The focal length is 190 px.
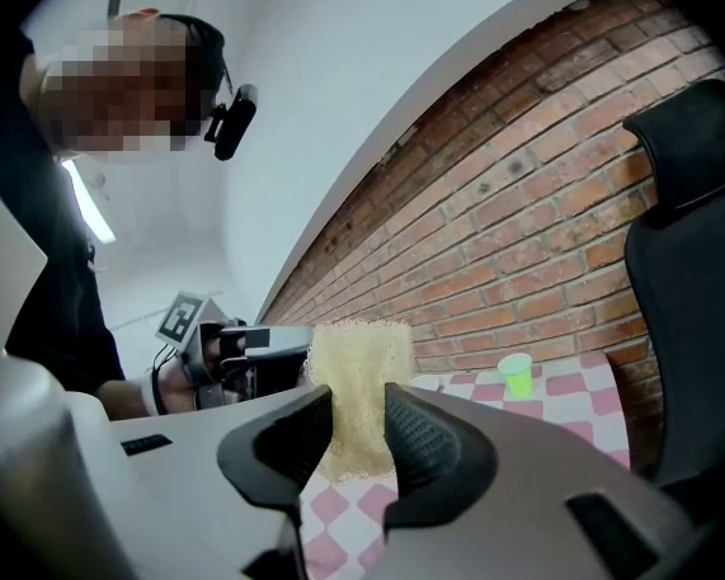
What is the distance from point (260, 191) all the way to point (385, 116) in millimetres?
885

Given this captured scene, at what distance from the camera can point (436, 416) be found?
0.216 ft

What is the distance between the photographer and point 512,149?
31.1cm

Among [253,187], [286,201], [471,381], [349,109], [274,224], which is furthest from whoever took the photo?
[253,187]

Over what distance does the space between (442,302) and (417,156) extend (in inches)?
17.08

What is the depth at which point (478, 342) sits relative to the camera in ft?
1.657

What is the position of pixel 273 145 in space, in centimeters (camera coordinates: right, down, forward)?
(-41.7, -69.0, 73.5)

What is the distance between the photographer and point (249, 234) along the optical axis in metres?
1.301

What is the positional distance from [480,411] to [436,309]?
0.550 meters

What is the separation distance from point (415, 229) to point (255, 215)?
1.053 m

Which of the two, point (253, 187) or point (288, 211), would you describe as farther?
point (253, 187)

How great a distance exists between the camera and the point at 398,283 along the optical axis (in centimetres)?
66.2

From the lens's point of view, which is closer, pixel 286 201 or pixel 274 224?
pixel 286 201

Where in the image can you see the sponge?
[357, 394]

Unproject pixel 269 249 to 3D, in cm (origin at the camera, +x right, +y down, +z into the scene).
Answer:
(-55.6, -24.5, 107.3)

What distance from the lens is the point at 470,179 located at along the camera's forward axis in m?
0.403

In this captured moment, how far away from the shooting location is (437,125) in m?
0.401

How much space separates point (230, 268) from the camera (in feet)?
8.273
